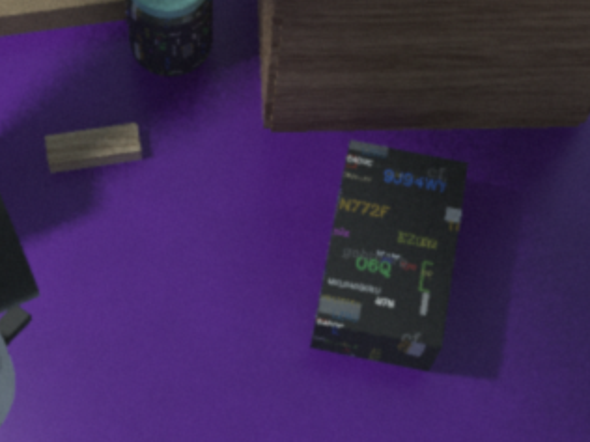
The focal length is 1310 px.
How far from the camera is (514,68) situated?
3.365 feet

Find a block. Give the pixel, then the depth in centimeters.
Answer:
[92, 148], 107.5 centimeters

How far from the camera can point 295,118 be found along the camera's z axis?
3.568ft

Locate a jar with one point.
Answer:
[168, 8]

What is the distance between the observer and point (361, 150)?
1.03 m

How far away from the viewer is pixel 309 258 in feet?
3.51

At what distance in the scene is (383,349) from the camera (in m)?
1.01

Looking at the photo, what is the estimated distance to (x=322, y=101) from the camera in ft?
3.48

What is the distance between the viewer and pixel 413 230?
1.01 metres
